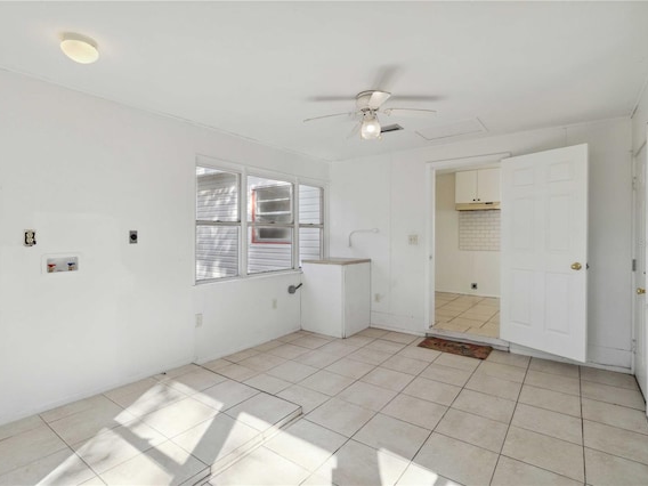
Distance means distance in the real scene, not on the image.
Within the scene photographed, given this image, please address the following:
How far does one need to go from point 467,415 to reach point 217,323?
2.42 meters

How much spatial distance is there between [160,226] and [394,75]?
2317mm

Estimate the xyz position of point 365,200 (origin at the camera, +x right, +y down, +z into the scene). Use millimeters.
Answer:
(574, -593, 4926)

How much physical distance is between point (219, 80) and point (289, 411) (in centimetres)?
241

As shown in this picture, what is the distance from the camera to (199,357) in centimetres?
347

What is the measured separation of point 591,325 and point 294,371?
2.90 metres

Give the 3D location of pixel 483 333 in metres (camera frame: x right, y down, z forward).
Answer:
(1.91, 1.09, 4.30)

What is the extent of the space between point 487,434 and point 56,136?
3626mm

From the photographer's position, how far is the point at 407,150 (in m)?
4.54

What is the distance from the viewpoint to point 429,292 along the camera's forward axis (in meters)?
4.49

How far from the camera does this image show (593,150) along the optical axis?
3493 mm

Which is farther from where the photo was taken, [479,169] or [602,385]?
[479,169]

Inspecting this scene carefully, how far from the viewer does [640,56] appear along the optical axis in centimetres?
221

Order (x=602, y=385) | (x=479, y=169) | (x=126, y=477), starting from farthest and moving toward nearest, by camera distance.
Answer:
(x=479, y=169)
(x=602, y=385)
(x=126, y=477)

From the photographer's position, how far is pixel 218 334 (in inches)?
144

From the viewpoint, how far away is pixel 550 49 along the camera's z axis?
6.94 feet

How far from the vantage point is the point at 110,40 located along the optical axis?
1953 mm

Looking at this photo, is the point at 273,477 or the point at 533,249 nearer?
the point at 273,477

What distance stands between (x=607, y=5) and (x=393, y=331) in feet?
12.4

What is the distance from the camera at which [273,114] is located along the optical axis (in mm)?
3210

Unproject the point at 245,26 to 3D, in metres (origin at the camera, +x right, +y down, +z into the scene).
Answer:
(-0.41, -1.14, 1.86)

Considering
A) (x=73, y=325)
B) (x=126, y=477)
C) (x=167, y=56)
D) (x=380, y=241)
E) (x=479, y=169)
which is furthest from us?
(x=479, y=169)
